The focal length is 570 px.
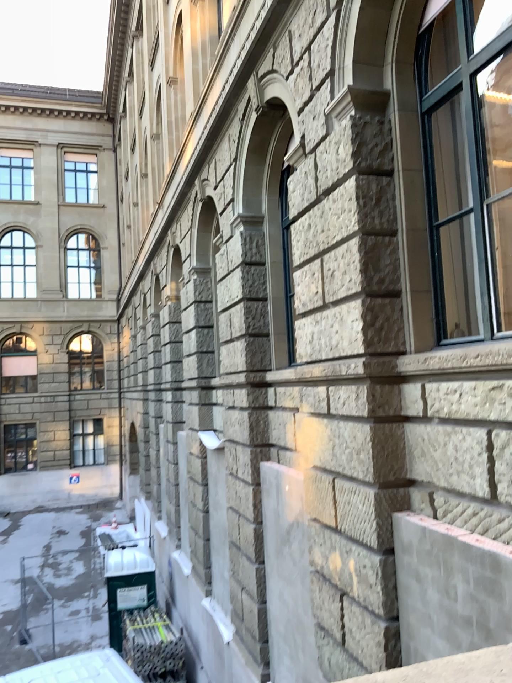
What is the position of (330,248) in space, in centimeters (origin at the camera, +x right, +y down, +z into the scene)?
(65, -74, 489)

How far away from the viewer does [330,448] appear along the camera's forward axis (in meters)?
4.92

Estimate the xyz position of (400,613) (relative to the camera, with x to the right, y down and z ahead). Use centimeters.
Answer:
(111, 213, 434)

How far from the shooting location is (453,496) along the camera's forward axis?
393 centimetres

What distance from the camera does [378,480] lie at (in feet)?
15.0

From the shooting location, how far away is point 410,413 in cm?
441

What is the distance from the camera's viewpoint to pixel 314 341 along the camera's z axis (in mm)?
4980

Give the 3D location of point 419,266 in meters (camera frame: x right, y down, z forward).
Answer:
(1.35, -0.55, 4.68)

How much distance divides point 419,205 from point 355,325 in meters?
1.13

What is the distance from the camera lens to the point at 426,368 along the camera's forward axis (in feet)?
14.0

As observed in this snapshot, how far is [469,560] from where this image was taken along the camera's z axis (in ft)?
11.5

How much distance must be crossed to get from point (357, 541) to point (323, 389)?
50.9 inches

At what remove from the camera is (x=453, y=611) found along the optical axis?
3650 mm

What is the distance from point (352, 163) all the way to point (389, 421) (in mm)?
2157

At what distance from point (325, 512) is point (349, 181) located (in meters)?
2.84

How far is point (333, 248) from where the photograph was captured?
4.88m
